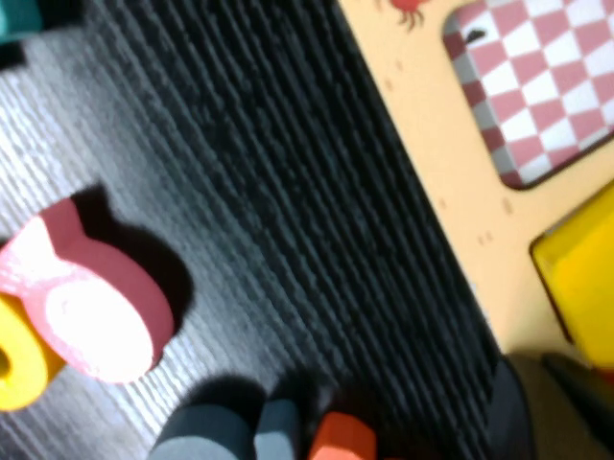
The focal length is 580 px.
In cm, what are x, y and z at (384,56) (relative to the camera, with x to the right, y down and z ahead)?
(1.5, -3.2, 10.3)

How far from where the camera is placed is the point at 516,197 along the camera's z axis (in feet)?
0.353

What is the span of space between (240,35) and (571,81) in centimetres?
5.9

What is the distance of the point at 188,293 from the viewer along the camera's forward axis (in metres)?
0.129

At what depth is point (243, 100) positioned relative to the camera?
11.2 cm

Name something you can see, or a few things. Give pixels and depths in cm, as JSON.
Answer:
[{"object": "board", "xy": [432, 144], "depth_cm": 10.7}]

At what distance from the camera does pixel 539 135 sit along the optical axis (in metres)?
0.104

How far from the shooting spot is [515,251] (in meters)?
0.112

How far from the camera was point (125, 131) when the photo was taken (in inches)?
4.61

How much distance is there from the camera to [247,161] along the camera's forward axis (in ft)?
0.380

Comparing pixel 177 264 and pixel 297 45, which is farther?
pixel 177 264

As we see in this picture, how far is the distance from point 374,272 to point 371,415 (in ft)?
0.119

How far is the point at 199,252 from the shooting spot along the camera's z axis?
125mm

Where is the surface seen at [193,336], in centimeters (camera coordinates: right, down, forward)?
(-2.4, 2.3, 13.3)

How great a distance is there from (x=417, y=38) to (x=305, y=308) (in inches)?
2.33

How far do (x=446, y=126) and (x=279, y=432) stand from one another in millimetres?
73

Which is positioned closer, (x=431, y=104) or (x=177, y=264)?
(x=431, y=104)

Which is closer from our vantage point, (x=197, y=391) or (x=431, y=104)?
(x=431, y=104)
